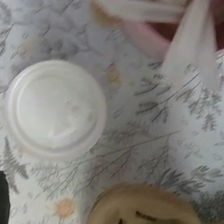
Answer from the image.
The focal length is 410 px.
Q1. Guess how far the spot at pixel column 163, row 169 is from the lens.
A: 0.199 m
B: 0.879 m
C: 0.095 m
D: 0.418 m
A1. D

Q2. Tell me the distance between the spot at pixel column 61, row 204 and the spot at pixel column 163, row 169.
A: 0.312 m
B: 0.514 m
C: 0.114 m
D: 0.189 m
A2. C

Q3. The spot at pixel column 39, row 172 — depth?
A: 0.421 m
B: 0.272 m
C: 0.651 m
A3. A

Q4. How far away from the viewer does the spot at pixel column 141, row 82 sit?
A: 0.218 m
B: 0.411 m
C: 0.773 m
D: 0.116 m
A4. B

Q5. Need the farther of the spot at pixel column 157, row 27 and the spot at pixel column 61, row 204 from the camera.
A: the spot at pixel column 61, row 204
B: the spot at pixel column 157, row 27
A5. A

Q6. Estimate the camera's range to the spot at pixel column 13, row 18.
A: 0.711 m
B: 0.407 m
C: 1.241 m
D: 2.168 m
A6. B

